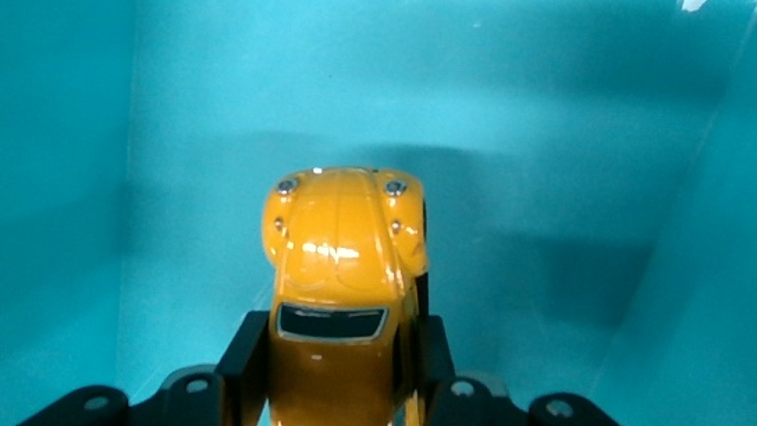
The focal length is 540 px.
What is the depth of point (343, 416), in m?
0.137
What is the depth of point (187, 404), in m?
0.111
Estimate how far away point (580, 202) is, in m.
0.206
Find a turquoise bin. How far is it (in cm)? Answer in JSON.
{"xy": [554, 20], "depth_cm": 19.0}
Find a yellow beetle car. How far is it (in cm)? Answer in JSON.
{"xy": [343, 229], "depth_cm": 14.3}
